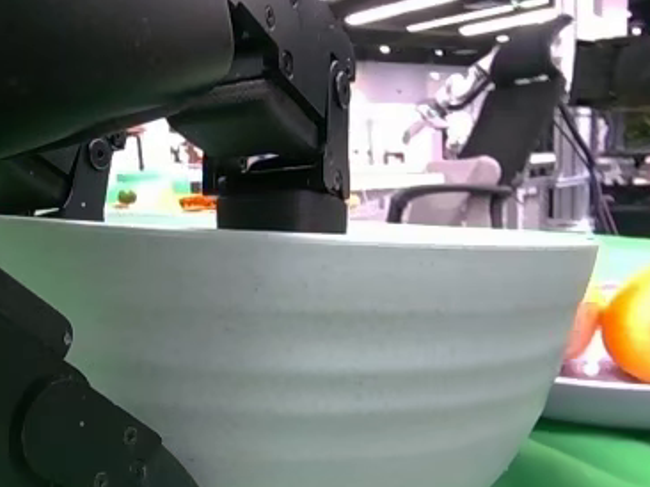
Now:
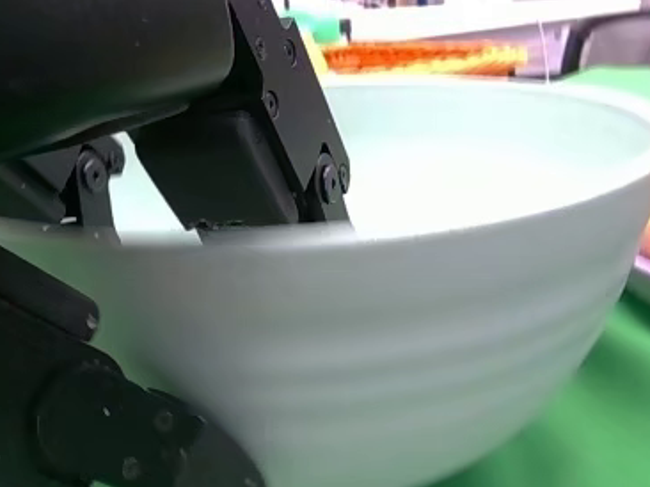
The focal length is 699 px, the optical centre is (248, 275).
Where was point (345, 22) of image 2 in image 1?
[195, 183]
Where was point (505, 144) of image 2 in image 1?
hidden
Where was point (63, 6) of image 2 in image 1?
on the gripper
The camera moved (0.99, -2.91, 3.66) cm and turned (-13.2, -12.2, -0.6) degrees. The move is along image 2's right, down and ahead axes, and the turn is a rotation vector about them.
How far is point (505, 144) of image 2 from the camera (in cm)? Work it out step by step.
In image 1: hidden, so can't triangulate
Estimated depth: about 24.1 cm
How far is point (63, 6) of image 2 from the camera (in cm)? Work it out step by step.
In image 1: it moves with the camera, so can't triangulate
Estimated depth: about 7.3 cm
